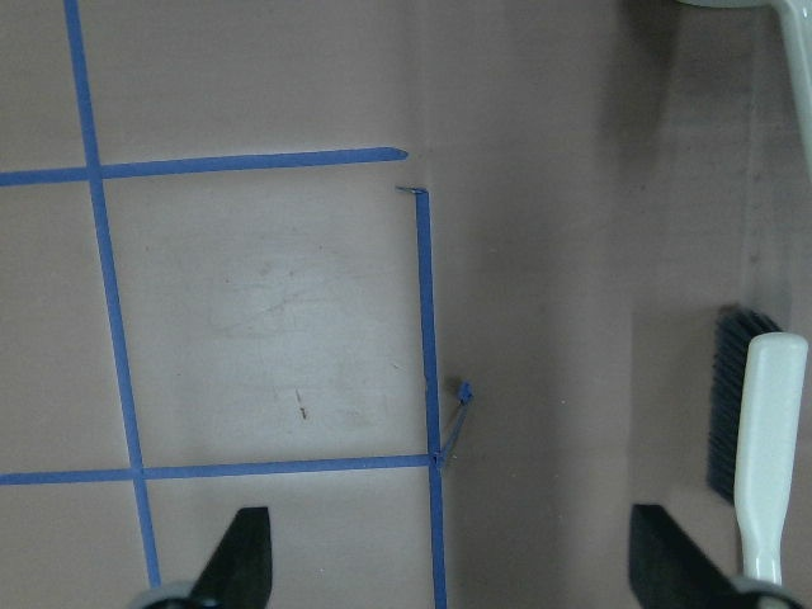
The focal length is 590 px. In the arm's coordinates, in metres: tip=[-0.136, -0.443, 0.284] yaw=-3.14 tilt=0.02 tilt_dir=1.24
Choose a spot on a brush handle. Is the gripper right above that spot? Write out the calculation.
Brush handle: at (777, 354)
Spot straight below the gripper: (431, 329)
Gap right in the image ~ 0.231 m
Gap up in the image ~ -0.010 m
Image right, in the arm's axes = (cos(yaw), sin(yaw)) = (cos(-3.14), sin(-3.14)) = (-1.000, -0.002)
Image up, in the arm's axes = (-sin(yaw), cos(yaw)) = (0.002, -1.000)
Move = gap right * image right + gap up * image up = 0.231 * (-1.000, -0.002) + (-0.010) * (0.002, -1.000) = (-0.231, 0.010) m
Target = tip + move = (-0.136, -0.443) + (-0.231, 0.010) = (-0.367, -0.433) m
Distance to move = sqrt((-0.231)**2 + 0.010**2) = 0.231 m
Lined up (within 0.02 m)? 0.231 >= 0.02, so no
